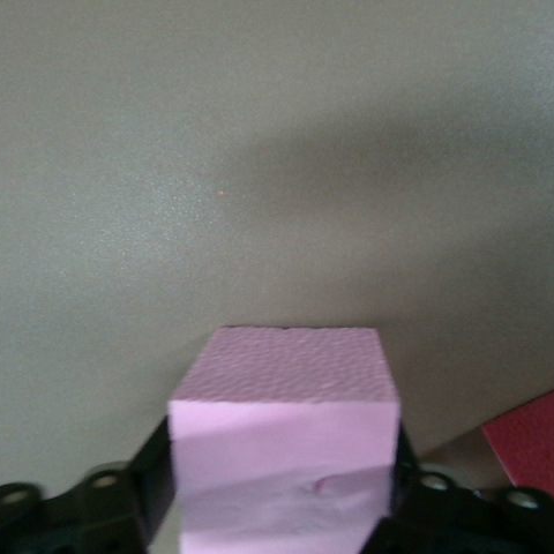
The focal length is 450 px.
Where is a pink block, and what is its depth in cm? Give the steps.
Location: (284, 414)
Edges: (173, 440), (395, 440)
Size in pixels = 395 - 173 = 222 px
Actual size ≈ 5.9 cm
Distance = focal length * actual size / size in pixels = 450 * 5.9 / 222 = 12.0 cm
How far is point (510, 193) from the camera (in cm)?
16.0
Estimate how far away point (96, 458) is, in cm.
18.6
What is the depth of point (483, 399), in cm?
17.7
